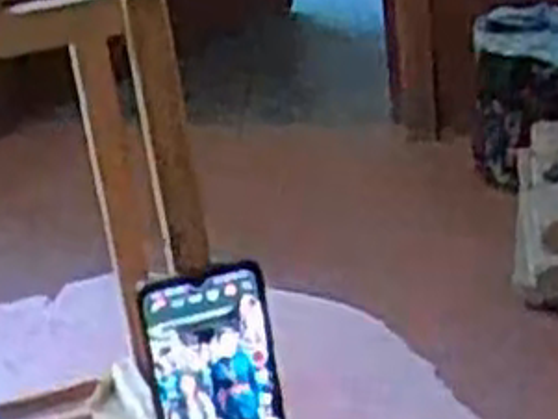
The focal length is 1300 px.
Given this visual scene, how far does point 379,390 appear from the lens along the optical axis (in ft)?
2.963

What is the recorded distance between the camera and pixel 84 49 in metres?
0.715

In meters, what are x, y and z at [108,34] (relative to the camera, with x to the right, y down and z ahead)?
(-0.092, -0.094, 0.695)

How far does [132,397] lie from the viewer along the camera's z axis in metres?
0.916

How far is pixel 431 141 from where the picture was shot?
210.1cm

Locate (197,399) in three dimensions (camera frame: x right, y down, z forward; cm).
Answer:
(-4.8, 11.0, 75.3)

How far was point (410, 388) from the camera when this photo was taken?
2.996 ft

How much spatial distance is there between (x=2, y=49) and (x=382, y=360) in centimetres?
39.0

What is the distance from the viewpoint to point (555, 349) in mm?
1756

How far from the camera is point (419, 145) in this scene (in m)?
2.084

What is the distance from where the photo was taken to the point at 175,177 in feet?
2.328

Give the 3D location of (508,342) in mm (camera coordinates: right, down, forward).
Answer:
(310, 179, 1765)

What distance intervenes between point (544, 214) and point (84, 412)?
3.457 feet

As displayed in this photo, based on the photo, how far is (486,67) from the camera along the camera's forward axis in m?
2.019
